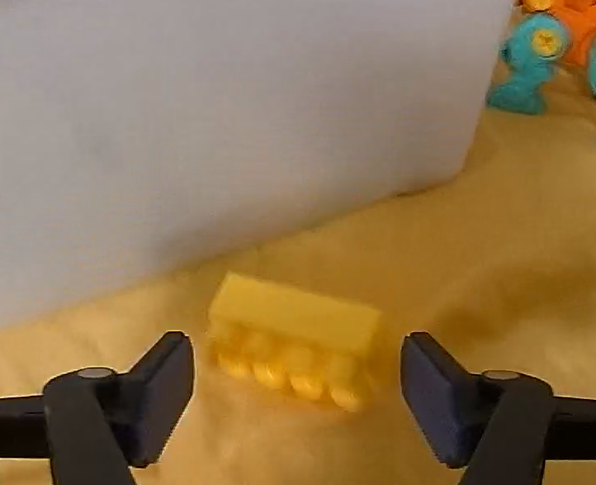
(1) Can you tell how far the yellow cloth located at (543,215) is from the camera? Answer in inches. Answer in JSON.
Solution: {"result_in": 8.5}
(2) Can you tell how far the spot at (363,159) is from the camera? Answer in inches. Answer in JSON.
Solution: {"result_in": 7.9}
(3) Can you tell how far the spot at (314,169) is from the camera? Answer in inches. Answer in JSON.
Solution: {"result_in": 7.6}
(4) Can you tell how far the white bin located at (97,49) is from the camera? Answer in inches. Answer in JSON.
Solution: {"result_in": 5.0}
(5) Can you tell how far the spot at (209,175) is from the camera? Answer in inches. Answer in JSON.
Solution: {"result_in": 6.9}
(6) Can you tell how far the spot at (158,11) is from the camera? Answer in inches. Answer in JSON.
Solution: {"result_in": 4.9}
